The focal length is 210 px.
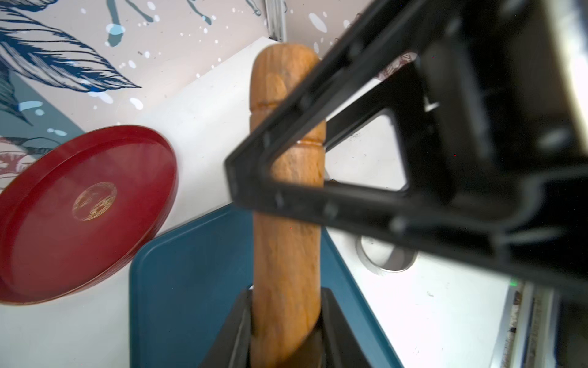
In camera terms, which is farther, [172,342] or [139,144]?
[139,144]

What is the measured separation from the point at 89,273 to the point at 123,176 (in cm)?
16.0

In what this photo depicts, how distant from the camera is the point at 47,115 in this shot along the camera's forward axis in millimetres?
380

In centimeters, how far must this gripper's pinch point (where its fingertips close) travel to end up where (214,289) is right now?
22.2

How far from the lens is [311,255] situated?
0.242 ft

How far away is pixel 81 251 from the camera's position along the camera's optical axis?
314 millimetres

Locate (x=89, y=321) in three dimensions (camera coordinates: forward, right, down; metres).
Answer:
(0.267, -0.260, 0.171)

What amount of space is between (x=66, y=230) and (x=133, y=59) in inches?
13.37

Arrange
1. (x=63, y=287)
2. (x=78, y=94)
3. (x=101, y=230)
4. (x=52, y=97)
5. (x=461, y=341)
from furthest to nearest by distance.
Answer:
(x=78, y=94) → (x=52, y=97) → (x=101, y=230) → (x=63, y=287) → (x=461, y=341)

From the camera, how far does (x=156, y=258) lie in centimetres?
30.1

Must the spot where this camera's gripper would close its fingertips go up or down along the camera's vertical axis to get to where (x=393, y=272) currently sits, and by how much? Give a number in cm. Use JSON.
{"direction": "down", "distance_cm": 5.7}

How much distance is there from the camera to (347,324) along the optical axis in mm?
73

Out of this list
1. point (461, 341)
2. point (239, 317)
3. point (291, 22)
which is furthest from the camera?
point (291, 22)

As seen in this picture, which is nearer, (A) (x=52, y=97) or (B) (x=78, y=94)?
(A) (x=52, y=97)

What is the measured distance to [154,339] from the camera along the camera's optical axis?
24.8 centimetres

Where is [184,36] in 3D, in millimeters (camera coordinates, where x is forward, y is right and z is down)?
(502, -257, -325)

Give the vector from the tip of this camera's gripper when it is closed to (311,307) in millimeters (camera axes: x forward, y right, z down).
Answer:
(-22, 7, -8)

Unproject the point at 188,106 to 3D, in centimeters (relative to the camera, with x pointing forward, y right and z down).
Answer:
(48.8, -24.1, -16.2)

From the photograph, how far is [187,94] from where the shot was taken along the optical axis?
513 millimetres

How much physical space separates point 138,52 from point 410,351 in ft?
2.214

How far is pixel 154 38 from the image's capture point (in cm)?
45.9

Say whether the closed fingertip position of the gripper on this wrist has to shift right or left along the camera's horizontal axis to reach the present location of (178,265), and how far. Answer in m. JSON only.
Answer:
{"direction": "left", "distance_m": 0.159}

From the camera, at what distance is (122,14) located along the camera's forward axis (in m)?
0.403

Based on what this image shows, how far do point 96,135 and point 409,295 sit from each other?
24.10 inches

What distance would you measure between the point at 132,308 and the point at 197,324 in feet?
0.288

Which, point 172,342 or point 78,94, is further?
point 78,94

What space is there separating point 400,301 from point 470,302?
0.281 feet
